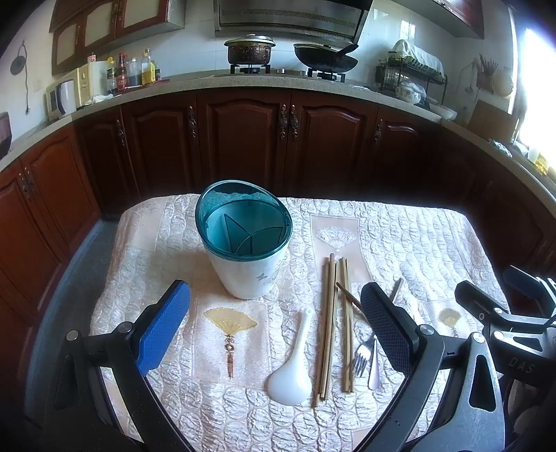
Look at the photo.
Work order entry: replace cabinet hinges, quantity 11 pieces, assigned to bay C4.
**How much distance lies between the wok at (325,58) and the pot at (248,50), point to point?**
35 centimetres

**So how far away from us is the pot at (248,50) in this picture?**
72 centimetres

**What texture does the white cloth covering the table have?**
The cloth has a quilted texture with stitched patterns.

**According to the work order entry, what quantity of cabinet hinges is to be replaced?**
11 pieces

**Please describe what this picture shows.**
Two black robotic gripper arms extend over a table with a white quilted cover holding a container and assorted utensils, in a kitchen with dark wooden cabinets.

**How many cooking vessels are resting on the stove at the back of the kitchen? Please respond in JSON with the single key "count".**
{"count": 2}

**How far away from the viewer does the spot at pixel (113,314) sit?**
25 centimetres

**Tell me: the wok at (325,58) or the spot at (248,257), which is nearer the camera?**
the spot at (248,257)

